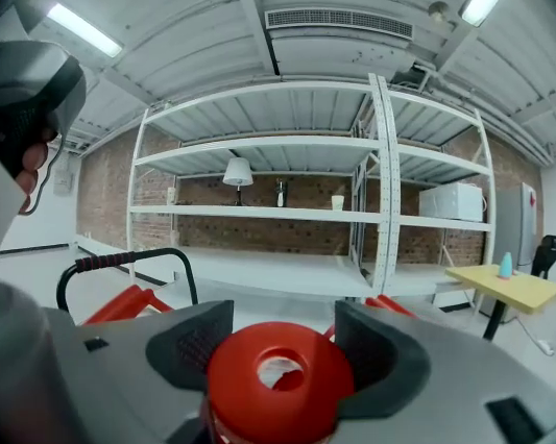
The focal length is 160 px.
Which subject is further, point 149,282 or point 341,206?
point 149,282

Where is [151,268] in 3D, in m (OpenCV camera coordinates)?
(-1.843, 0.667, 1.896)

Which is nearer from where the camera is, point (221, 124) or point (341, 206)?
point (341, 206)

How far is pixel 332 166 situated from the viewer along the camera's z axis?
1.269m

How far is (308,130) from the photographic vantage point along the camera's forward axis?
1.484 m

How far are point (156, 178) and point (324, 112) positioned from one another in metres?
2.298

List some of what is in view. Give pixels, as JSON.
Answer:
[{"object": "cap", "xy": [280, 375]}]

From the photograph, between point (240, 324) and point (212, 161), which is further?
point (212, 161)

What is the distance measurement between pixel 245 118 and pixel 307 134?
0.653 metres

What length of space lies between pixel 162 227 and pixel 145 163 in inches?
42.06

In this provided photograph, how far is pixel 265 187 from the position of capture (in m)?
1.629

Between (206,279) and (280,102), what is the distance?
198.7 centimetres

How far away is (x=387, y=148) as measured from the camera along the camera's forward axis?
78.0 centimetres

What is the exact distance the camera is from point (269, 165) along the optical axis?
53.97 inches

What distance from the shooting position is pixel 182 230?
183.2cm

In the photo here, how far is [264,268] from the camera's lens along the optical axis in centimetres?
115.5

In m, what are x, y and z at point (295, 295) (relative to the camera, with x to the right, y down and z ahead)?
(0.183, 0.772, 1.548)

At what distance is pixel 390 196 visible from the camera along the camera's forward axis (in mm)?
793
